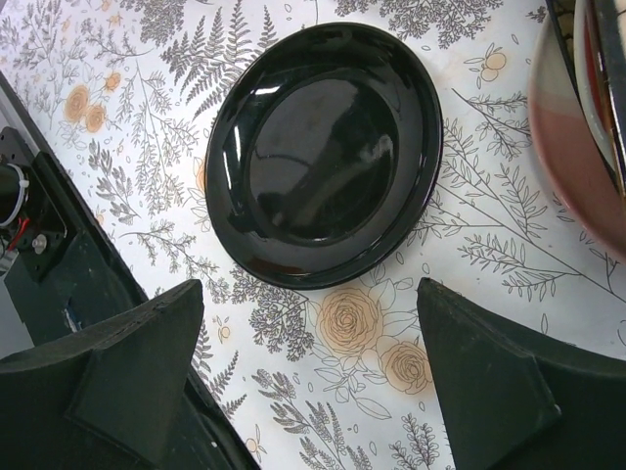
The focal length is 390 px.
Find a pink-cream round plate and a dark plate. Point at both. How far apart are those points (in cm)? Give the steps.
Pink-cream round plate: pixel (570, 157), depth ≈ 17.2 cm
Dark plate: pixel (325, 151), depth ≈ 21.6 cm
Gap in the image plane ≈ 11.1 cm
Depth gap = 21.6 − 17.2 = 4.4 cm
Distance = √(gap in the image plane² + depth gap²) = √(11.1² + 4.4²) = 11.9 cm
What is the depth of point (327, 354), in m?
0.227
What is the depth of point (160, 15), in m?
0.344
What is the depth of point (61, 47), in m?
0.416
